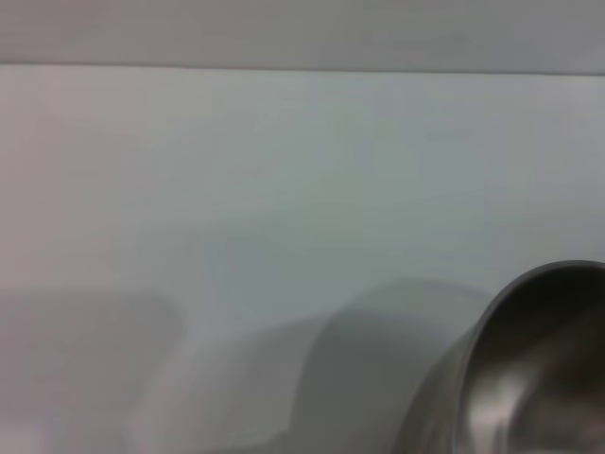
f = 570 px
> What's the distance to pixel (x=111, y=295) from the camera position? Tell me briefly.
Roughly 10.7in.
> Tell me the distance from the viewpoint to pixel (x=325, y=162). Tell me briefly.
The camera is 13.2in from pixel (x=325, y=162).
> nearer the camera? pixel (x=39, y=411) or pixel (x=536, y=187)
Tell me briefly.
Pixel (x=39, y=411) is nearer the lens.
